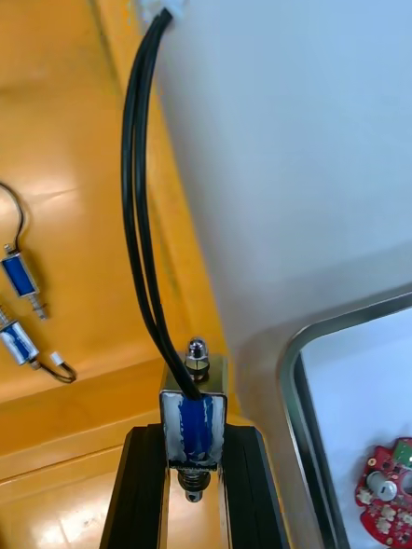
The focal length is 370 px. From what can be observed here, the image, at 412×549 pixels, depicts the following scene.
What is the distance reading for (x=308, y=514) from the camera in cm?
31.3

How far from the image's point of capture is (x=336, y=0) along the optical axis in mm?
252

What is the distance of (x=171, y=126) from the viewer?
25.3 centimetres

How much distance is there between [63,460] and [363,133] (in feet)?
0.98

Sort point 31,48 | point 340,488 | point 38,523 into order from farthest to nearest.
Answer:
point 340,488
point 38,523
point 31,48

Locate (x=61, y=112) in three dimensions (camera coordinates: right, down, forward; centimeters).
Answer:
(-9.8, -11.0, 24.1)

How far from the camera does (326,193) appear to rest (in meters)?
0.27

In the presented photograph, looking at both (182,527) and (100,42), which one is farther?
(182,527)

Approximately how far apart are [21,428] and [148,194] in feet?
0.56

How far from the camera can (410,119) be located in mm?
273

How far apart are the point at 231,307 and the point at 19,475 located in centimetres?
17.3

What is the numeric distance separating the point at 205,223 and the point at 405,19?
0.21 meters

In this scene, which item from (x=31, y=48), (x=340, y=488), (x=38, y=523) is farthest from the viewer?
(x=340, y=488)

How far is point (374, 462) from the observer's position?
305 millimetres

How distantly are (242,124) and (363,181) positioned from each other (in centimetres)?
10.1

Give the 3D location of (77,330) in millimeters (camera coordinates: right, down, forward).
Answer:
(-94, 41, 267)

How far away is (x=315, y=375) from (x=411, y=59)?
247mm

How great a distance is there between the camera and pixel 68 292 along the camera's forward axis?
262mm

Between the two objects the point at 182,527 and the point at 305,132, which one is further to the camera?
the point at 182,527

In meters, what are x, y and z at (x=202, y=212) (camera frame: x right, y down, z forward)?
(-0.002, -0.045, 0.265)

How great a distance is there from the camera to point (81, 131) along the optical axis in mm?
245

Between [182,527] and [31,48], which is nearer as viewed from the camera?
[31,48]

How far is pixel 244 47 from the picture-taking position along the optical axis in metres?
0.25
